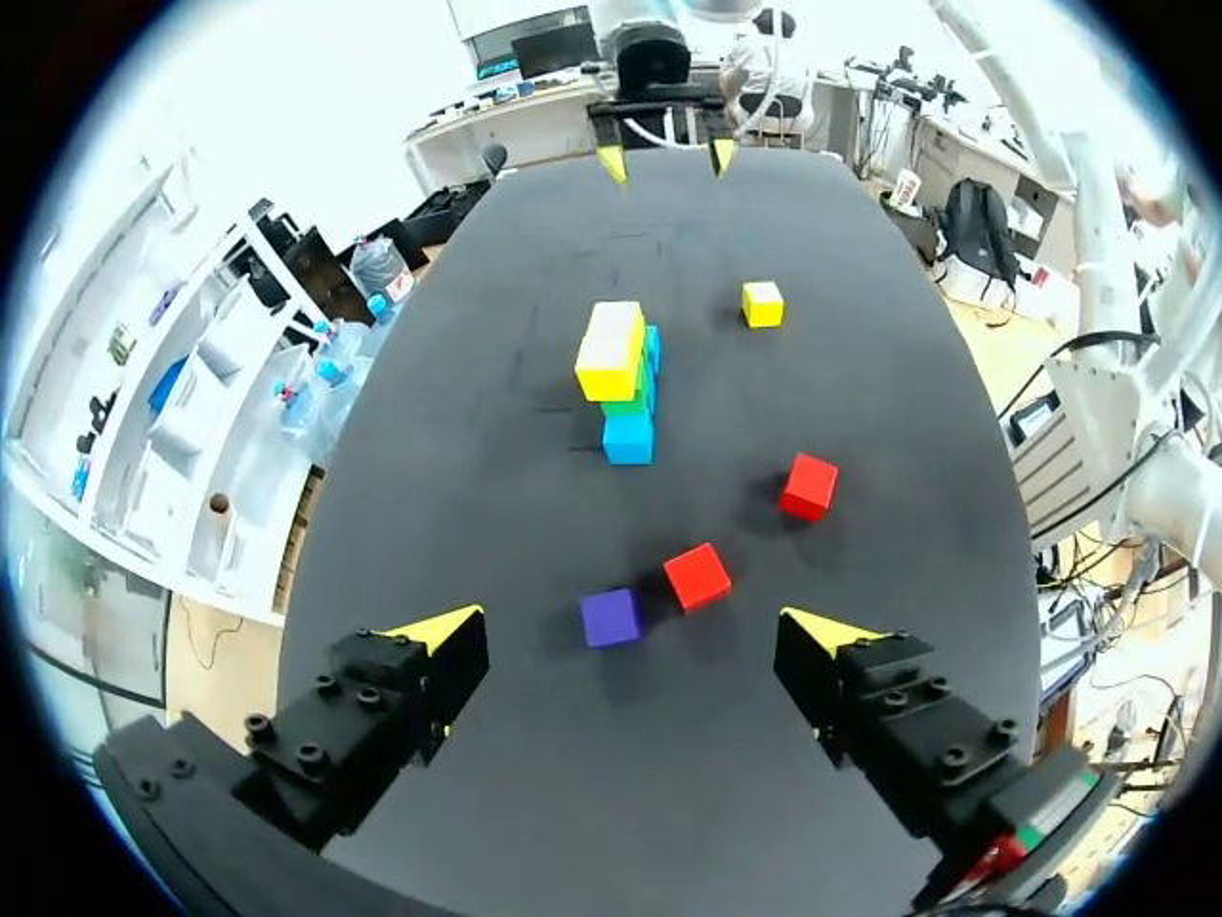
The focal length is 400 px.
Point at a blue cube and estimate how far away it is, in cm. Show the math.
Position in the image: (625, 430)
Endpoints: (602, 439), (652, 439)
Apparent span = 652 - 602 = 50 px
True span ≈ 3.4 cm
Depth = focal length * true span / apparent span = 400 * 3.4 / 50 = 27.2 cm
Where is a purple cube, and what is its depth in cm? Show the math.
Position in the image: (608, 612)
Endpoints: (584, 623), (637, 612)
Apparent span = sqrt((637 - 584)^2 + (623 - 612)^2) = 54 px
True span ≈ 3.1 cm
Depth = focal length * true span / apparent span = 400 * 3.1 / 54 = 23.0 cm
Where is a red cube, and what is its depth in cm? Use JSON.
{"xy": [808, 491], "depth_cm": 23.5}
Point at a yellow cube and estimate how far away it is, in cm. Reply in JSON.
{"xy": [613, 344], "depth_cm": 23.4}
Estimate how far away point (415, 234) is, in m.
1.97
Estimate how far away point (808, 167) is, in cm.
51.1
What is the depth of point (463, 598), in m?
0.27
